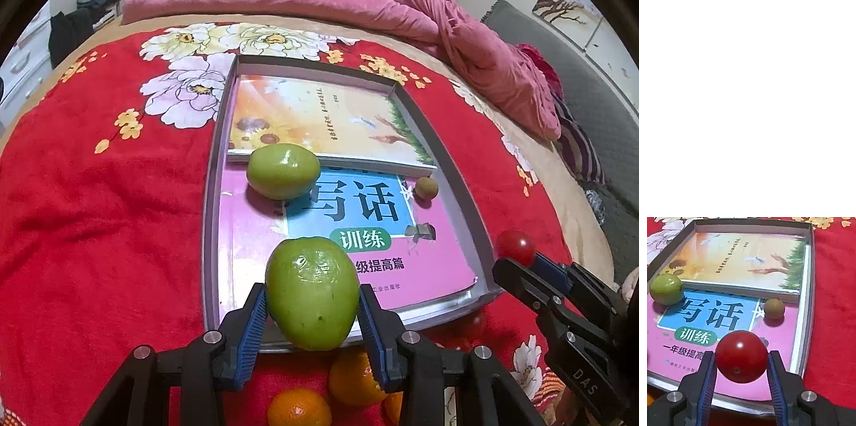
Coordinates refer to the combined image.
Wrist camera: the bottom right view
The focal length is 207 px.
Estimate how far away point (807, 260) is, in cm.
27.8
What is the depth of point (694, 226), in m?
0.380
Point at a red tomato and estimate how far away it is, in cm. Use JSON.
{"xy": [742, 356], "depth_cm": 10.6}
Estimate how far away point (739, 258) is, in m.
0.301
